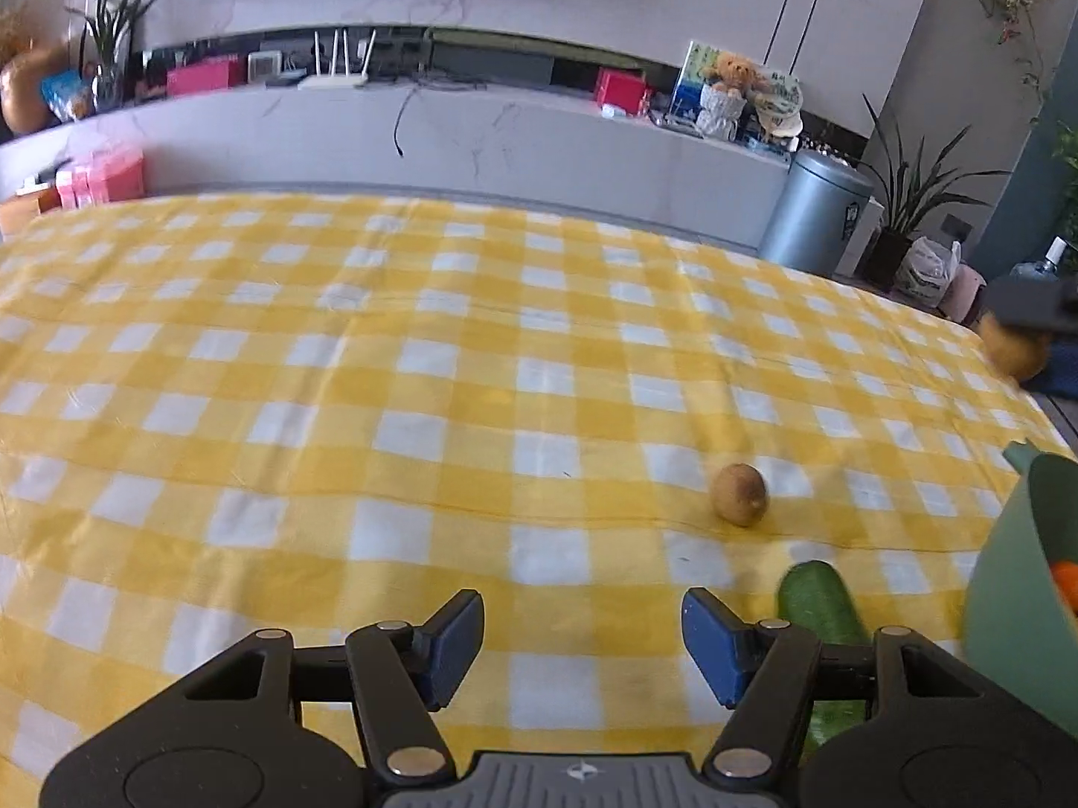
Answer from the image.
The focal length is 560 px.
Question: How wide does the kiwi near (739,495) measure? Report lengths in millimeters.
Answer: Around 26 mm, I'd say.

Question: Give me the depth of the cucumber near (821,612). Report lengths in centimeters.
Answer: I'd estimate 18.8 cm.

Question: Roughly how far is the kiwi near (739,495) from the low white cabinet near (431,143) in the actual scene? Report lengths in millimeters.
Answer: About 1540 mm.

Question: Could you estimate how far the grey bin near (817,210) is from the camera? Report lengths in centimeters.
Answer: Close to 135.2 cm.

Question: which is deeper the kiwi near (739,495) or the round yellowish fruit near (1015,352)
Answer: The kiwi is deeper.

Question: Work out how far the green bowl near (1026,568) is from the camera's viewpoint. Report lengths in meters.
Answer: Roughly 0.172 m.

